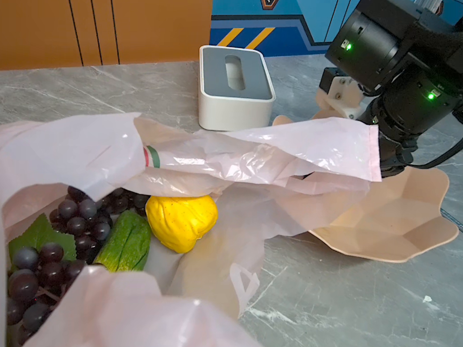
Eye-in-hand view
Centring the lime-green fruit at pixel column 127, row 243 horizontally in the photo means moving it to the right.
camera-frame move from the yellow fruit at pixel column 182, row 221 to the lime-green fruit at pixel column 127, row 243: 5.2 centimeters to the left, 1.9 centimeters down and 1.2 centimeters back
